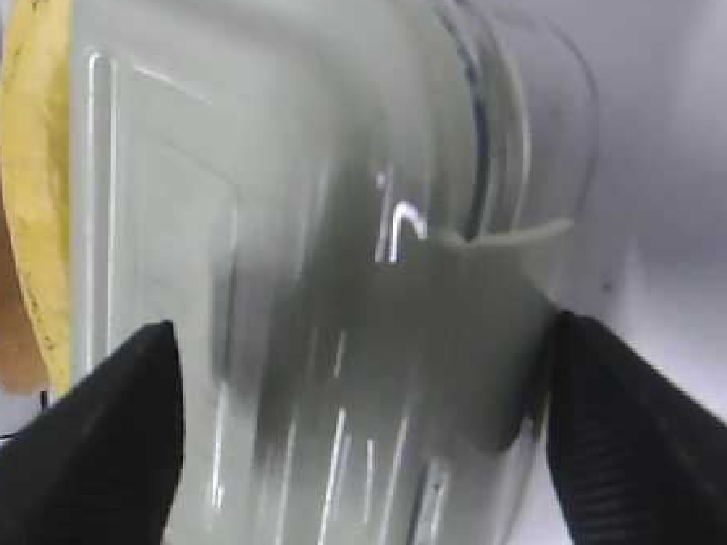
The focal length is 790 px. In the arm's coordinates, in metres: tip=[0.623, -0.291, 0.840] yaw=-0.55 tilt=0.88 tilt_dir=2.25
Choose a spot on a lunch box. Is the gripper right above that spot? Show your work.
Lunch box: pixel (319, 285)
Going straight down, the gripper lands at: (362, 373)
Offset right in the image ≈ 0.005 m, ignoring height (the point only appears left of the landing spot because of the viewpoint)
Offset up in the image ≈ 0.017 m
Image right, in the arm's axes = (cos(yaw), sin(yaw)) = (cos(-0.55), sin(-0.55)) = (0.853, -0.523)
Image up, in the arm's axes = (-sin(yaw), cos(yaw)) = (0.523, 0.853)
Move = offset right * image right + offset up * image up = 0.005 * (0.853, -0.523) + 0.017 * (0.523, 0.853) = (0.013, 0.012) m
Goal = tip + move = (0.623, -0.291) + (0.013, 0.012) = (0.636, -0.279) m
Length of the move = sqrt(0.013^2 + 0.012^2) = 0.018 m
Lined up (within 0.02 m)? 0.018 < 0.02, so yes
